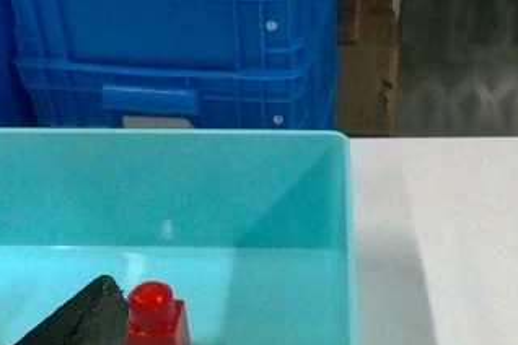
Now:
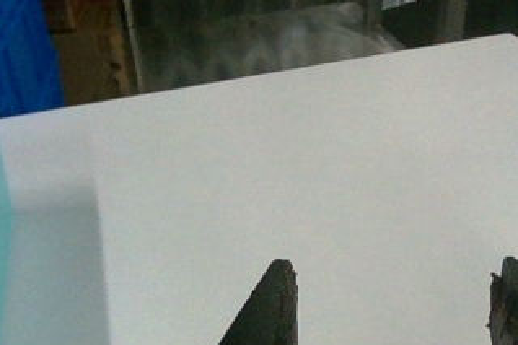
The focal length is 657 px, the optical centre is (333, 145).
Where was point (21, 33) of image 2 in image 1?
[323, 46]
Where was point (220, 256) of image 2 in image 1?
out of view
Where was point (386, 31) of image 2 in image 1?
out of view
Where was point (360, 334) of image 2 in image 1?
out of view
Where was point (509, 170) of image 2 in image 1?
out of view
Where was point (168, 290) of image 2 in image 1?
out of view
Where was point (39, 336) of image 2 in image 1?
out of view
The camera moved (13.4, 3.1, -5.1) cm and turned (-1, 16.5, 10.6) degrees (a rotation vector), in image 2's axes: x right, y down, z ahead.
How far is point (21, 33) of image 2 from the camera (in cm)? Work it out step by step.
Same point in image 1: (323, 46)
Lens distortion: small
Corrected for the turn = (323, 46) rotated by (1, -16.5, -10.6) degrees = (108, 51)
Parallax in x = 108 − 21 = 87 px
Pixels from centre = 108 − 333 = -225 px
Depth = (focal length × move right − pixels from centre × move ahead) / parallax = (657 × 13.4 − (-225) × (-5.1)) / 87 = (8803.8 − 1147.5) / 87 = 7656.3 / 87 = 88.0 cm
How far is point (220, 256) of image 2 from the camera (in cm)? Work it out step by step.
Same point in image 1: out of view, so can't triangulate
Depth ≈ 49.4 cm
